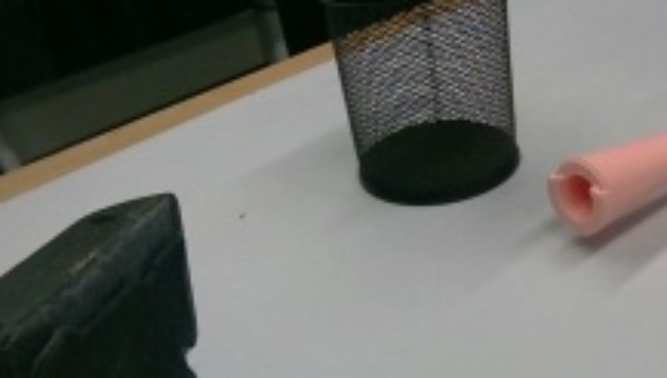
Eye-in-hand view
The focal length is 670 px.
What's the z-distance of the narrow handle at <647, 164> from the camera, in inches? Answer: 9.8 inches
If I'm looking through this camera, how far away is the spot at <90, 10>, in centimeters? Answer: 179.8 centimeters
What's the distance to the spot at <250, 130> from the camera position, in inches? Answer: 17.4 inches
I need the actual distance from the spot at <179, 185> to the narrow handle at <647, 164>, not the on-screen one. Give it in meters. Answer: 0.250 meters
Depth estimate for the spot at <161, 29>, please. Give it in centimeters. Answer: 189.4 centimeters
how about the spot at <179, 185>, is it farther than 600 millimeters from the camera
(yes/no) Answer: no
